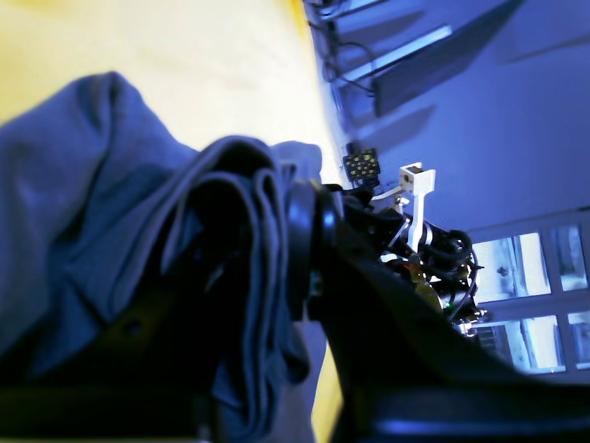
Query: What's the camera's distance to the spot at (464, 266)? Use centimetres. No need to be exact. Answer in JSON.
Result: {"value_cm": 46}
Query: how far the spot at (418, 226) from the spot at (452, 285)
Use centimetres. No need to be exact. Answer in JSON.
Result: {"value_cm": 9}
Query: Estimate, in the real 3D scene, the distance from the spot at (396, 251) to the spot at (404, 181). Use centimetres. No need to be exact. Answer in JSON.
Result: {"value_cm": 10}
